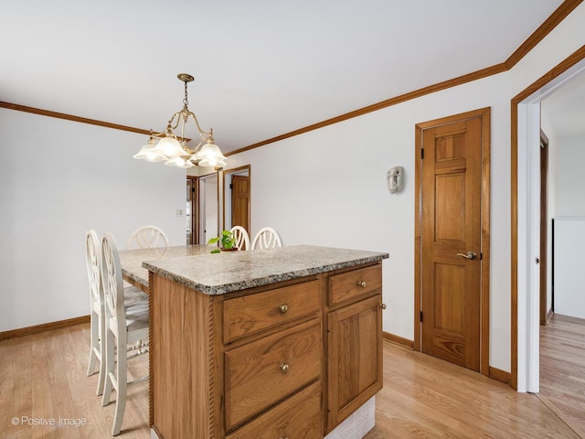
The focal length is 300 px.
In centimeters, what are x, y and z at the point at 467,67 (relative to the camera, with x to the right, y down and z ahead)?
(131, -114, 222)

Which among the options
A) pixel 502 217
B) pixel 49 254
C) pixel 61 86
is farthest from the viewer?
pixel 49 254

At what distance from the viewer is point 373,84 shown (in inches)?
99.4

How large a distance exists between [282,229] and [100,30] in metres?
2.84

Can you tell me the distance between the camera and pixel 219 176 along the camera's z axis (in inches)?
207

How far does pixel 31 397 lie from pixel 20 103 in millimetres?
2723

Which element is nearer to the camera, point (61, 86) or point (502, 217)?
point (502, 217)

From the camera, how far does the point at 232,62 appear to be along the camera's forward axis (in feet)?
7.11

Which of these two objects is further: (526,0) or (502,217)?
(502,217)

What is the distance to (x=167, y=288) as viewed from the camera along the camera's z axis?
4.04 ft

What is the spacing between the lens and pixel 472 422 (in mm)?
1752

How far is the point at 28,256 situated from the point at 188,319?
3105 mm

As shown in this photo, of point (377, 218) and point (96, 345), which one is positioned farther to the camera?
point (377, 218)

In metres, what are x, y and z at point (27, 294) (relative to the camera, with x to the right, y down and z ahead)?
(-2.75, 0.78, 3.09)

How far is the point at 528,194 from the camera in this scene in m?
2.04

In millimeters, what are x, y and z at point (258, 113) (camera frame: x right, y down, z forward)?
(-374, -1153, 3244)

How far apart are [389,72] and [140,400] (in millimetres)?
2986

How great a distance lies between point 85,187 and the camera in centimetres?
343

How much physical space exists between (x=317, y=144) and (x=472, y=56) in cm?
180

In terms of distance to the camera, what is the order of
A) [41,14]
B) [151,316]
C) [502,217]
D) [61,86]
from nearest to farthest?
[151,316] → [41,14] → [502,217] → [61,86]

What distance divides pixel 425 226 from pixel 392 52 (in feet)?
4.62

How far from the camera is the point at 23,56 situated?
2086 millimetres

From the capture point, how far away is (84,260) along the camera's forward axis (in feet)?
11.2
